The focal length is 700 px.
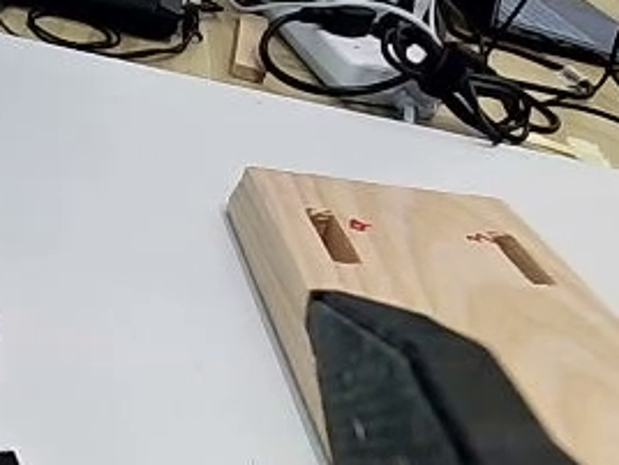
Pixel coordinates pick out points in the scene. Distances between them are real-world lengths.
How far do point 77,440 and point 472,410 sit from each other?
15.4 cm

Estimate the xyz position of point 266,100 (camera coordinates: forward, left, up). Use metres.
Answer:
(0.462, 0.029, 0.084)

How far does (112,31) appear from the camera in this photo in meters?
0.499

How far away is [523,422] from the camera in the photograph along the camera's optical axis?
0.225ft

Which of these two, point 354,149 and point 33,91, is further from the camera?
point 354,149

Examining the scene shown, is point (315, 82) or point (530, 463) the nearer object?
point (530, 463)

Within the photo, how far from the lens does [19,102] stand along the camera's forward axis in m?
0.350

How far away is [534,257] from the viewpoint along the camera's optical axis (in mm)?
335

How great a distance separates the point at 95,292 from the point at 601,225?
12.74 inches

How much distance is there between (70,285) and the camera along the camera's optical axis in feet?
0.811

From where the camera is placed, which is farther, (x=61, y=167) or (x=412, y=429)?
(x=61, y=167)

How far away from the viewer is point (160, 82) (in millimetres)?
434

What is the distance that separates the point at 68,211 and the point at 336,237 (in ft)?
0.371

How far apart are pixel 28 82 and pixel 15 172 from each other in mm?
100

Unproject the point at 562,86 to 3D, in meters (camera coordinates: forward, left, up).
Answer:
(0.739, -0.226, 0.132)

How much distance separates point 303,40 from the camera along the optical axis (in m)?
0.567

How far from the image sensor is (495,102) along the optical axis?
60.7cm
